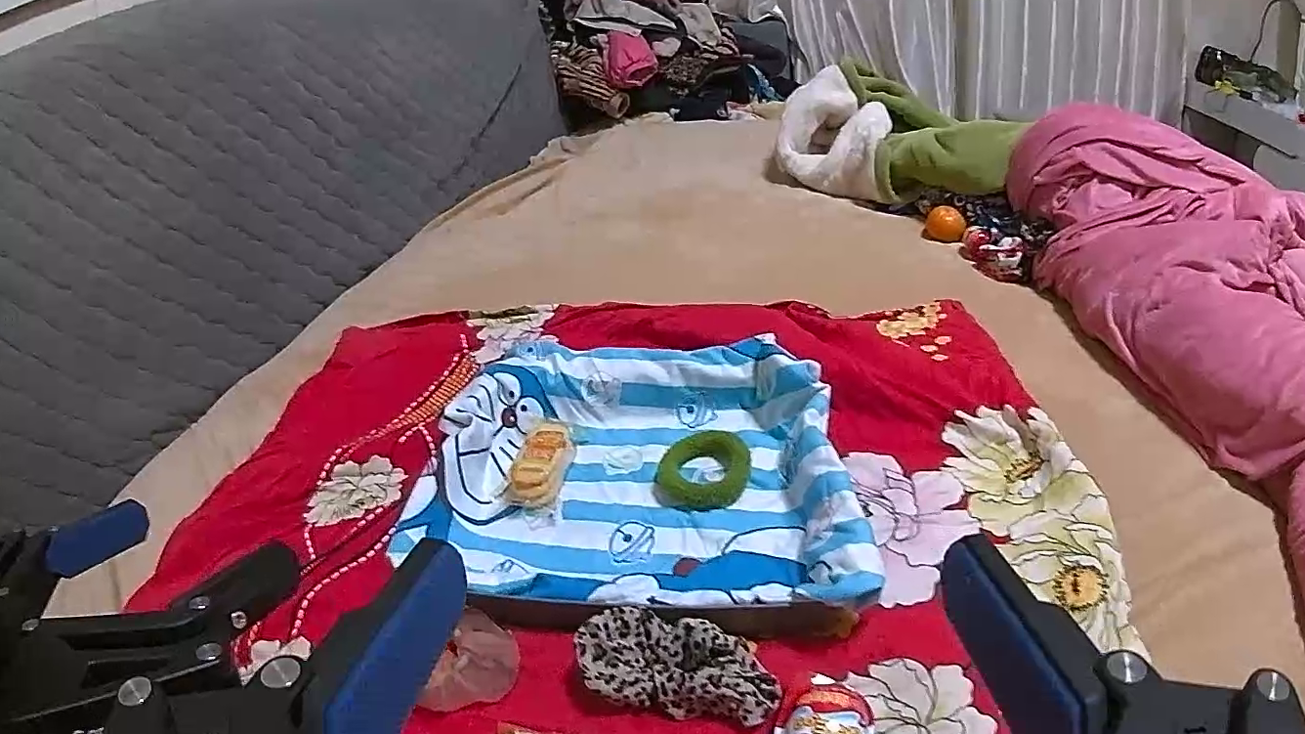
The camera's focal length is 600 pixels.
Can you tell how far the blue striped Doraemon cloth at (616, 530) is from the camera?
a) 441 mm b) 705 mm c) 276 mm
a
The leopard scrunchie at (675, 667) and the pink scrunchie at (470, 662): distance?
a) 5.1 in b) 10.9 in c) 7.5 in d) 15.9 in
a
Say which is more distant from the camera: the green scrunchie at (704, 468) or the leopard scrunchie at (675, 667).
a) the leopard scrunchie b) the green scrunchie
b
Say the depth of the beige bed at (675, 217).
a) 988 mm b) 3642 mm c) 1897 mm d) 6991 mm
a
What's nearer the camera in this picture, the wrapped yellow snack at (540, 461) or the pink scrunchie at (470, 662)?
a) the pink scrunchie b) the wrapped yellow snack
a
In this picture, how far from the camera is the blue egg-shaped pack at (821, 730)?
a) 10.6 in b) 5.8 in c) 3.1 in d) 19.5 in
a
